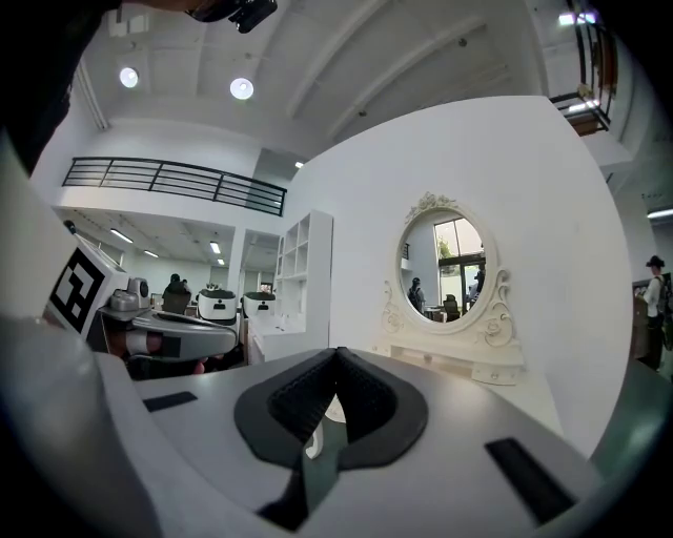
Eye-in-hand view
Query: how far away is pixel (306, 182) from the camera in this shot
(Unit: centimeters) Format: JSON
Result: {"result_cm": 246}
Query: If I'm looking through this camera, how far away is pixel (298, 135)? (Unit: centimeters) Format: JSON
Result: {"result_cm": 344}
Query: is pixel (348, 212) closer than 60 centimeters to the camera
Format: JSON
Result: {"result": false}
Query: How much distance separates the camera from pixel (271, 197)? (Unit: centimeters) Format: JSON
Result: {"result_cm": 342}
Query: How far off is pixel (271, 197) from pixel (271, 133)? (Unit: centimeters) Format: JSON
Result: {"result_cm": 184}
